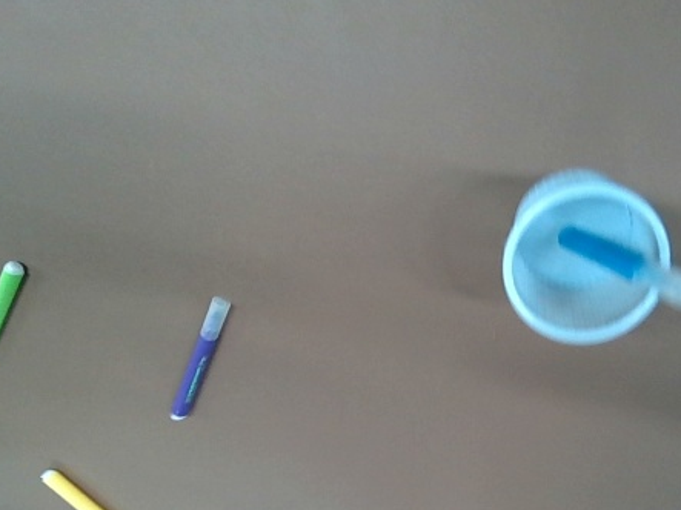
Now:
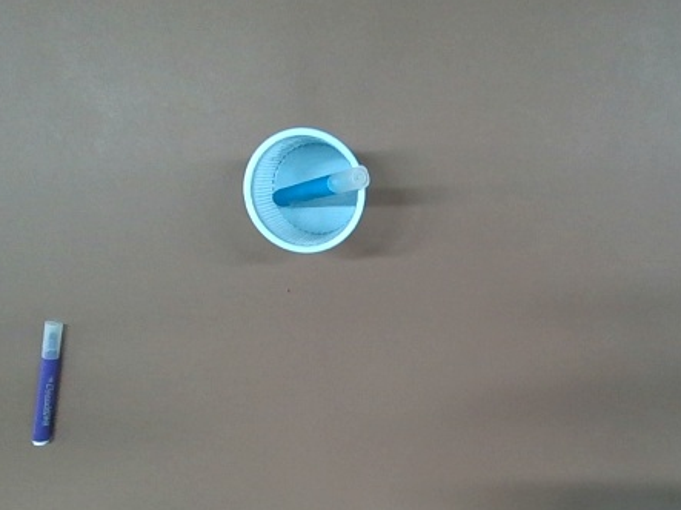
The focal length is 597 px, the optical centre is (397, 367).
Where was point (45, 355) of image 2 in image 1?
[204, 334]
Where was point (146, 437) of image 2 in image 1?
[289, 441]
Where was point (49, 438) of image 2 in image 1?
[188, 414]
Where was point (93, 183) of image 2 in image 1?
[304, 158]
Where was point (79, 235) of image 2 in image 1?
[272, 214]
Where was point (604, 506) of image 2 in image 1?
out of view
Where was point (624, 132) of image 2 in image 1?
out of view
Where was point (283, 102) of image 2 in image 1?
[569, 113]
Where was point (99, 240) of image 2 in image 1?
[293, 224]
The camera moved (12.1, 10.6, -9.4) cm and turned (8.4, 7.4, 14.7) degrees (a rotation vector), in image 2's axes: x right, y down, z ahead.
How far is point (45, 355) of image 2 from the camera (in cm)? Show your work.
Match in image 1: (204, 334)
Lens distortion: small
Without the rotation = (204, 334) rotated by (-8.4, -7.4, -14.7) degrees = (122, 485)
Parallax in y = 485 − 355 = 130 px
Pixels from centre = 485 − 367 = 118 px
Depth = (focal length × move down − pixels from centre × move ahead) ÷ parallax = (597 × 10.6 − 118 × (-9.4)) ÷ 130 = (6328.2 − (-1109.2)) ÷ 130 = 7437.4 ÷ 130 = 57.2 cm
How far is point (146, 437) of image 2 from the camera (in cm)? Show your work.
Match in image 1: (289, 441)
Lens distortion: small
Without the rotation = (289, 441) rotated by (-8.4, -7.4, -14.7) degrees = (238, 572)
Parallax in y = 572 − 437 = 135 px
Pixels from centre = 572 − 367 = 205 px
Depth = (focal length × move down − pixels from centre × move ahead) ÷ parallax = (597 × 10.6 − 205 × (-9.4)) ÷ 135 = (6328.2 − (-1927)) ÷ 135 = 8255.2 ÷ 135 = 61.1 cm
